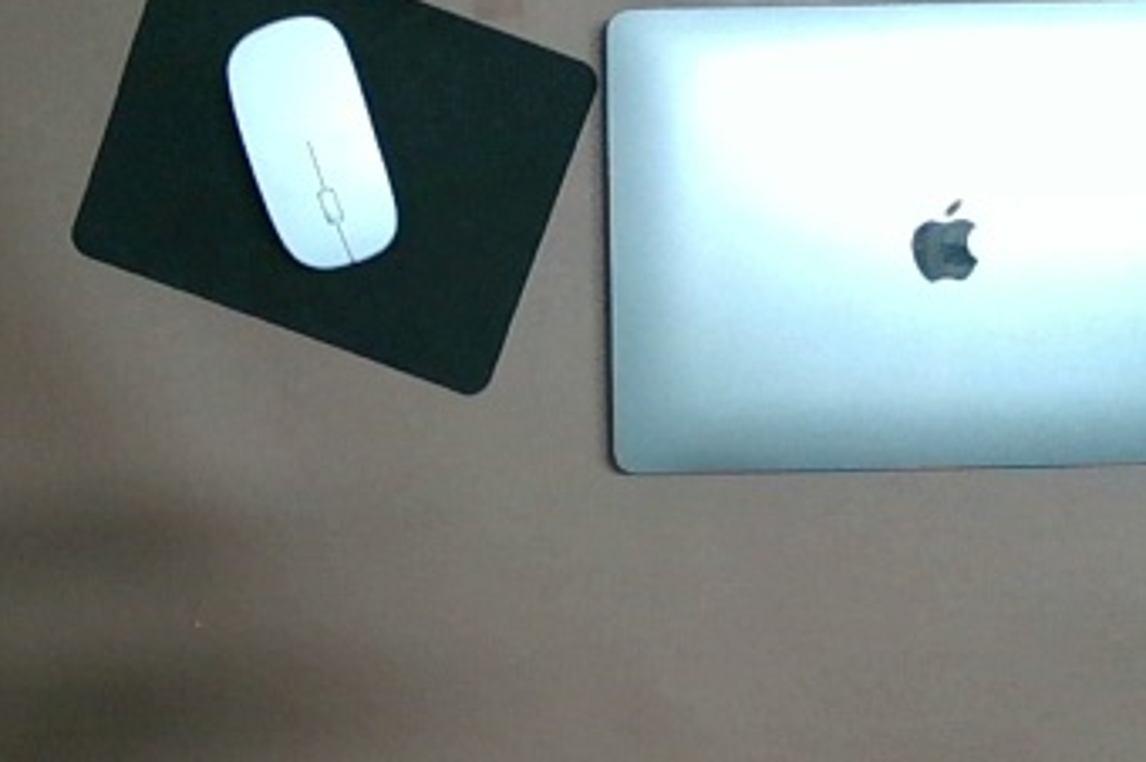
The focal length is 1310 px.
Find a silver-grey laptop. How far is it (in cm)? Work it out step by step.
Position in the image: (921, 234)
Edge pixels: (942, 8), (949, 463)
Apparent span = √((949 − 942)² + (463 − 8)²) = 455 px
Real span ≈ 20.7 cm
Distance from the camera = focal length × real span ÷ apparent span = 1310 × 20.7 ÷ 455 = 59.6 cm
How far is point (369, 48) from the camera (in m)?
0.596
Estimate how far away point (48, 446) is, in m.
0.625
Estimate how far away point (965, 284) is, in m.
0.600
